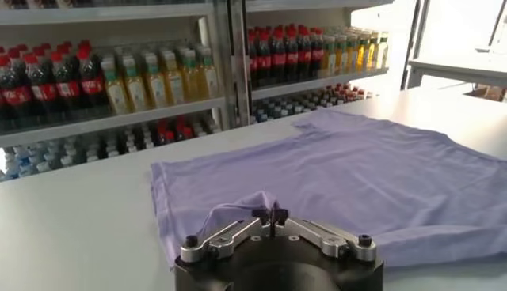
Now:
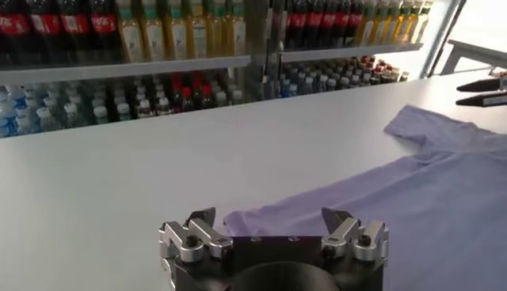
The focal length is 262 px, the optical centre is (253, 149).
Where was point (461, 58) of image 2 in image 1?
[423, 76]
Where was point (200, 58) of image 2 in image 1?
[179, 104]
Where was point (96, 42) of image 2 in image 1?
[86, 102]
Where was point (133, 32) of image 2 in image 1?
[118, 90]
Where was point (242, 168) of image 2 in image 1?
[182, 187]
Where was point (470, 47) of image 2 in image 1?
[427, 65]
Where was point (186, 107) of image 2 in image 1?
hidden
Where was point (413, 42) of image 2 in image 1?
[378, 67]
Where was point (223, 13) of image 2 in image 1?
[195, 65]
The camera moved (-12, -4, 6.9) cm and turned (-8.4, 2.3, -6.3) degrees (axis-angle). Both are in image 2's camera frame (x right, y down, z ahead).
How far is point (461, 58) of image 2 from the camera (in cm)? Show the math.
Match in image 1: (423, 76)
Lens distortion: small
With the camera's turn undone = (423, 76) rotated by (8.4, -2.3, 6.3) degrees = (425, 55)
Shift in x = 425 - 461 = -36 px
Pixels from centre = 425 - 253 = 172 px
Depth = (focal length * move right - pixels from centre * move ahead) / shift = (262 * (-12) - 172 * 6.9) / (-36) = (-3144 - 1186.8) / (-36) = -4330.8 / (-36) = 120.3 cm
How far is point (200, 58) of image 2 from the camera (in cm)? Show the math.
Match in image 1: (179, 104)
Lens distortion: small
With the camera's turn undone = (179, 104) rotated by (8.4, -2.3, 6.3) degrees = (172, 53)
Shift in x = 172 - 200 = -28 px
Pixels from centre = 172 - 253 = -81 px
Depth = (focal length * move right - pixels from centre * move ahead) / shift = (262 * (-12) - (-81) * 6.9) / (-28) = (-3144 - (-558.9)) / (-28) = -2585.1 / (-28) = 92.3 cm
